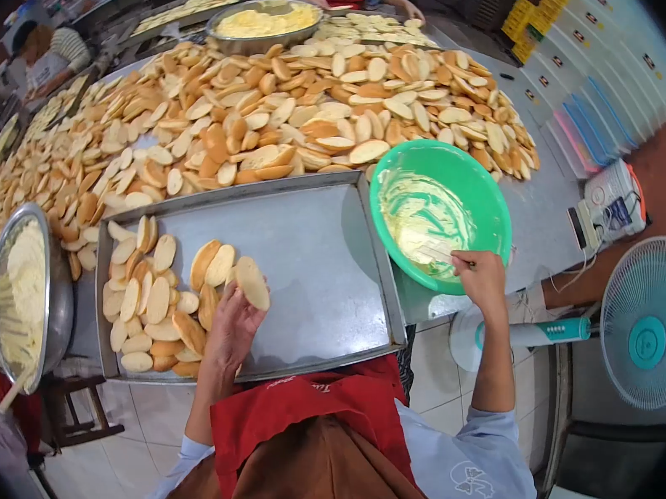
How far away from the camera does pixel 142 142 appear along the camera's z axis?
20.63 inches

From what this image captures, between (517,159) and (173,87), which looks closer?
(173,87)

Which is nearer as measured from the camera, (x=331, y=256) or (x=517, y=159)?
(x=331, y=256)

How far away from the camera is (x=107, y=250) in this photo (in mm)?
434

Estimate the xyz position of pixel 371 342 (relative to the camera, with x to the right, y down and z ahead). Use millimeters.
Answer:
(74, 178, 472)

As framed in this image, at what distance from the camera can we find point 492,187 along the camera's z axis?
1.601ft

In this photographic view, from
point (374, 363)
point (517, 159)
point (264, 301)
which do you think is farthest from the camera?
point (517, 159)

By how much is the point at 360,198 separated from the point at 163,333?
0.483 m

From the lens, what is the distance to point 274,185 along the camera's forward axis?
49.1 cm

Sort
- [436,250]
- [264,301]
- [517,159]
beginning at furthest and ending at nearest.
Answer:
[517,159] → [436,250] → [264,301]

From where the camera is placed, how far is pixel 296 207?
531mm

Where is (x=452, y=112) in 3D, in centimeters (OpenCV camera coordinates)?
(32.3, -36.4, 56.8)

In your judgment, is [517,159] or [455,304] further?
[517,159]

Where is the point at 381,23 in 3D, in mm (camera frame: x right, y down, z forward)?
(224, -977, 790)

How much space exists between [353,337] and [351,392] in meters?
0.203

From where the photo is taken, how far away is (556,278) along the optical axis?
86.2 centimetres

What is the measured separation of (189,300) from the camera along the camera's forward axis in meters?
0.416

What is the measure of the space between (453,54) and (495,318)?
2.501ft

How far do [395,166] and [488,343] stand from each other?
35.9 centimetres

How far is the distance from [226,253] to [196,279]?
0.255ft

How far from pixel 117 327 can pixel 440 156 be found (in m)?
0.770

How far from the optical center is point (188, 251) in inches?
18.56

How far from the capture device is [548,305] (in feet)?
3.852
